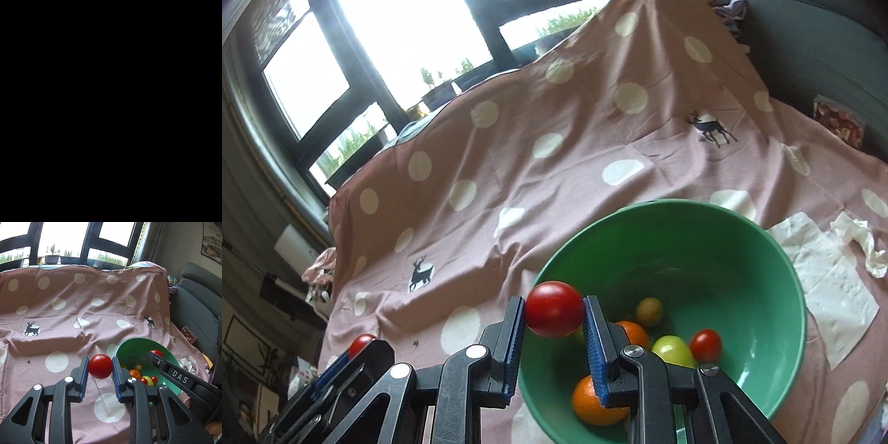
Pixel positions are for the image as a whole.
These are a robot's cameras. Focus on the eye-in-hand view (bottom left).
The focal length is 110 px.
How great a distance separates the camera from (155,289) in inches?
22.45

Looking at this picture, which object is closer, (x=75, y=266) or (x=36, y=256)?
(x=75, y=266)

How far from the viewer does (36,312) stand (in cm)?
36.3

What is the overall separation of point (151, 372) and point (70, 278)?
0.559 m

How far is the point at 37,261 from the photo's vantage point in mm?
729

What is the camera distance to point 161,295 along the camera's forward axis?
0.596 metres

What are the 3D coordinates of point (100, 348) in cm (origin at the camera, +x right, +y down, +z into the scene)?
(-3.0, 4.5, 29.3)

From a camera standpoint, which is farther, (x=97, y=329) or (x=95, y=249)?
(x=95, y=249)

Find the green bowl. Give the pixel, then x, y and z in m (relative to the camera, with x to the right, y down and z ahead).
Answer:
[137, 341], at (0.077, 0.025, 0.299)

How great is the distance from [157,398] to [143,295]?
1.971 feet

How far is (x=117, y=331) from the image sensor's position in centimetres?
39.1

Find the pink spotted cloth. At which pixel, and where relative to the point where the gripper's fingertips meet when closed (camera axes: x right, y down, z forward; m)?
(67, 318), offset (-0.164, -0.098, 0.266)

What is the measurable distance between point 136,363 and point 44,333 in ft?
1.046

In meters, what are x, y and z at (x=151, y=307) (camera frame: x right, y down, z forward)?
(0.243, -0.151, 0.581)

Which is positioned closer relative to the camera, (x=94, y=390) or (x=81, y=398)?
(x=81, y=398)

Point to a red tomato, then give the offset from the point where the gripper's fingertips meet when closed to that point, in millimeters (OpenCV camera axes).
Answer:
[100,366], offset (2, -1, -27)

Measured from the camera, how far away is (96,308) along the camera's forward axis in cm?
48.9

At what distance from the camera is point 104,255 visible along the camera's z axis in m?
1.058

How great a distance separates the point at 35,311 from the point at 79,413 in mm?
427

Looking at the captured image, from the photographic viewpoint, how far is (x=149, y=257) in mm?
955
